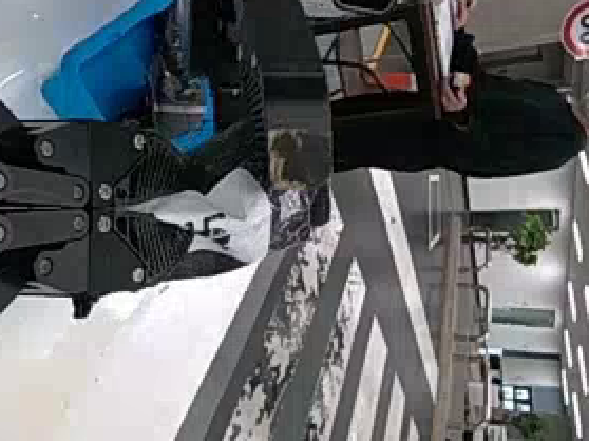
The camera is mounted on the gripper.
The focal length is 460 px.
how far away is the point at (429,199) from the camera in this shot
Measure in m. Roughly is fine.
6.41 meters
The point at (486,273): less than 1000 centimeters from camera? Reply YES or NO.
YES
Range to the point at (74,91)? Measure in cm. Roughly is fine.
40 centimeters
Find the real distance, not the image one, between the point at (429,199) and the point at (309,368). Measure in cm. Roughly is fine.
430 centimeters
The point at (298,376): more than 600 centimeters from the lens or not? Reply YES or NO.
NO
